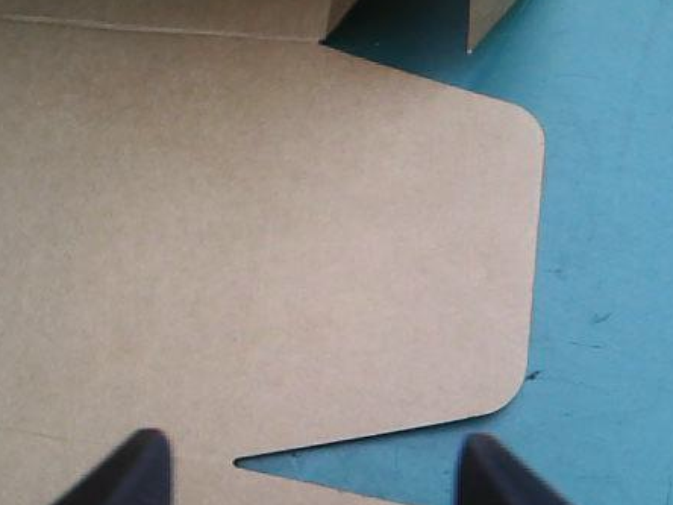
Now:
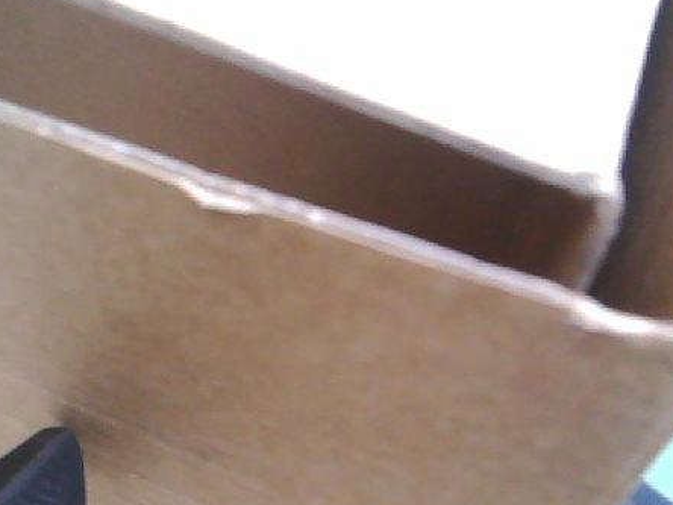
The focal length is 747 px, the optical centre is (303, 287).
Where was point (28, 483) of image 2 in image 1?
on the gripper
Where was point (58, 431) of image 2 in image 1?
on the gripper
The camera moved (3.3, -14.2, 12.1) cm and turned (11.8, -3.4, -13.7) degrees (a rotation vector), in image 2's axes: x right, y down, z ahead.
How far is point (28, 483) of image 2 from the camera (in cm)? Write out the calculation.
Same point in image 1: it moves with the camera, so can't triangulate
Depth by eye ≈ 9.9 cm
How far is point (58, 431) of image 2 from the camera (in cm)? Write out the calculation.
Same point in image 1: it moves with the camera, so can't triangulate
Depth by eye ≈ 11.4 cm
